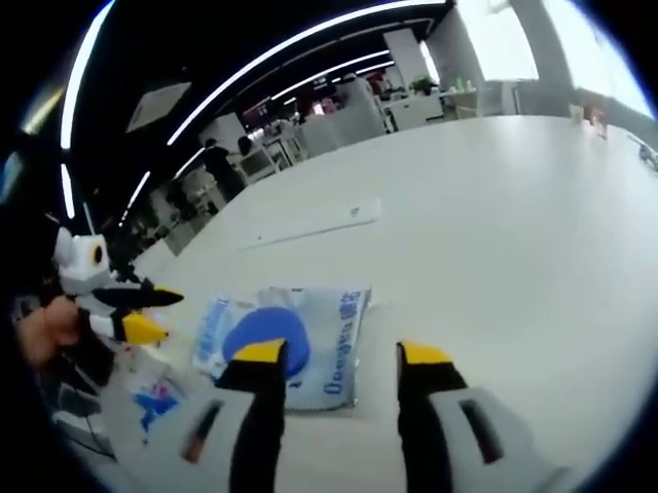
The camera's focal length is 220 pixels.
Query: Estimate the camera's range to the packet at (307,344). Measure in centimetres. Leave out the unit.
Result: 16.7
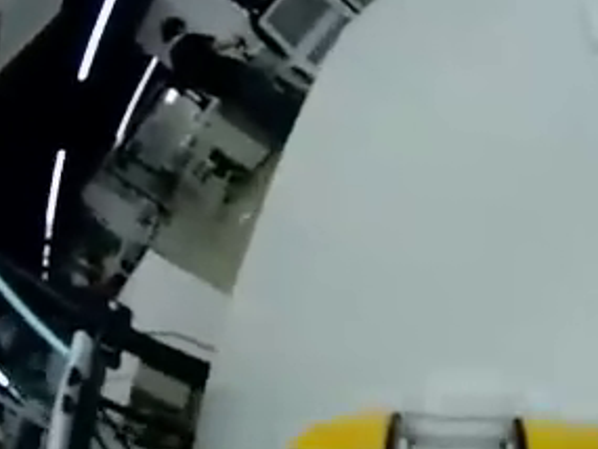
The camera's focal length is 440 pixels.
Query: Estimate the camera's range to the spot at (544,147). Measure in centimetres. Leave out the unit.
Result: 20.7
